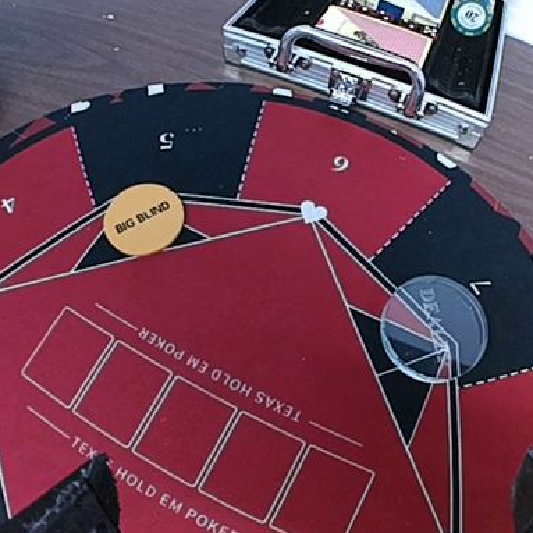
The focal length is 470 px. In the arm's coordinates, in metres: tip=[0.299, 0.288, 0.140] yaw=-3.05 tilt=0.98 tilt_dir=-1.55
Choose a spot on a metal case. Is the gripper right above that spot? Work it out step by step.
Metal case: pixel (363, 75)
Where the gripper would land: (293, 499)
Gap right in the picture ≈ 0.045 m
Gap up in the picture ≈ 0.259 m
Picture right, in the arm's axes = (cos(yaw), sin(yaw)) = (cos(-3.05), sin(-3.05)) = (-0.996, -0.091)
Picture up, in the arm's axes = (-sin(yaw), cos(yaw)) = (0.091, -0.996)
Move = gap right × picture right + gap up × picture up = 0.045 × (-0.996, -0.091) + 0.259 × (0.091, -0.996) = (-0.021, -0.262) m
New position = tip + move = (0.299, 0.288) + (-0.021, -0.262) = (0.278, 0.026) m
Distance to move = √((-0.021)² + (-0.262)²) = 0.263 m
Lined up (within 0.02 m)? 0.263 ≥ 0.02, so no
